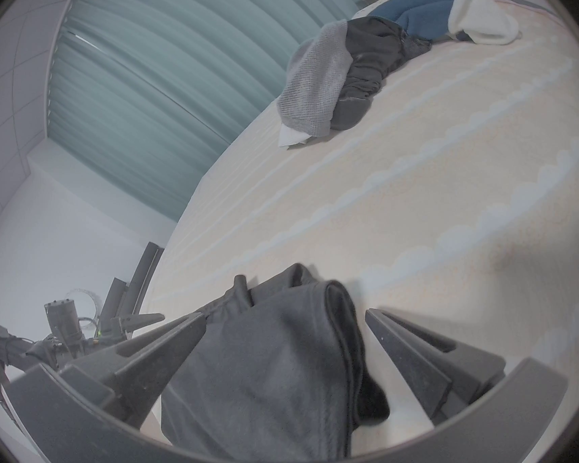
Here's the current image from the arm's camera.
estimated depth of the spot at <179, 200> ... 2013mm
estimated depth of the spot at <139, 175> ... 1664mm
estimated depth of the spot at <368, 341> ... 90mm
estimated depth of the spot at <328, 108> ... 190mm
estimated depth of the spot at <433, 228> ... 92mm
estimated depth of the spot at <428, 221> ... 97mm
